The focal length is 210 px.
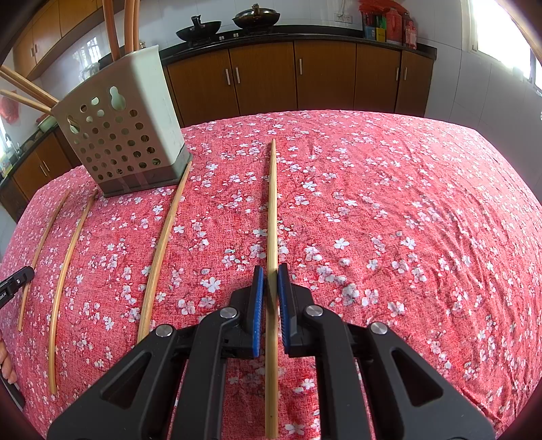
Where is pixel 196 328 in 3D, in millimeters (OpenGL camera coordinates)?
(-28, -42, -69)

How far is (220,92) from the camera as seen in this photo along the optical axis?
3.473 feet

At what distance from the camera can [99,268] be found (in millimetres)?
138

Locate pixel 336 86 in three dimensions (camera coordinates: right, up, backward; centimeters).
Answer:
(42.8, 86.2, -110.5)

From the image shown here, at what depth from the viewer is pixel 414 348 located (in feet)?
0.273

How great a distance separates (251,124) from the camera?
0.890 feet

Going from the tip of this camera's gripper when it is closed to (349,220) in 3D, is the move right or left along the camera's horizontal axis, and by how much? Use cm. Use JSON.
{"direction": "right", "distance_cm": 5.9}

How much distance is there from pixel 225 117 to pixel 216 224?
1.245m

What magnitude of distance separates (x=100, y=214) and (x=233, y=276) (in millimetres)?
189

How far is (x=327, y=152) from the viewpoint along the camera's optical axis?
0.702ft

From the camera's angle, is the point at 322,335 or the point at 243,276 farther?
the point at 243,276

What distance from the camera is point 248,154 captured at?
0.721 ft

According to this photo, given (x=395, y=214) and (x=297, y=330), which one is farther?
(x=395, y=214)

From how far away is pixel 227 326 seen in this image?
0.069 meters

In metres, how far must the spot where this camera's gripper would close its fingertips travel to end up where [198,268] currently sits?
0.051

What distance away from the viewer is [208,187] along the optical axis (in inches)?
7.51

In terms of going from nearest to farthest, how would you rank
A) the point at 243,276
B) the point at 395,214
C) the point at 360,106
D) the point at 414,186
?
the point at 243,276
the point at 395,214
the point at 414,186
the point at 360,106

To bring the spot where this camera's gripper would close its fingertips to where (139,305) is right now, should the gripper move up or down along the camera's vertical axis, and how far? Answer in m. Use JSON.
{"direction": "down", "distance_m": 0.024}

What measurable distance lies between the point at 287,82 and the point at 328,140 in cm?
111.4

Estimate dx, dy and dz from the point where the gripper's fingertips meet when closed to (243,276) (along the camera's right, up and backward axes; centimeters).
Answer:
(-1.9, 0.1, -0.1)

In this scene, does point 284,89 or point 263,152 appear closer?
point 263,152

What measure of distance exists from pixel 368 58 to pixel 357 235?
1.440 metres

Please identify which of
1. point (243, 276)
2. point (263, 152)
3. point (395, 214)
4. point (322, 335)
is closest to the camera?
point (322, 335)

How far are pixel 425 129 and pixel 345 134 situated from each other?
0.179 meters

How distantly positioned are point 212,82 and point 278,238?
1229 millimetres

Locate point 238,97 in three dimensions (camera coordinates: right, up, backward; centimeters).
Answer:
(-19.4, 74.1, -110.5)

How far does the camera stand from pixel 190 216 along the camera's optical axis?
0.168m
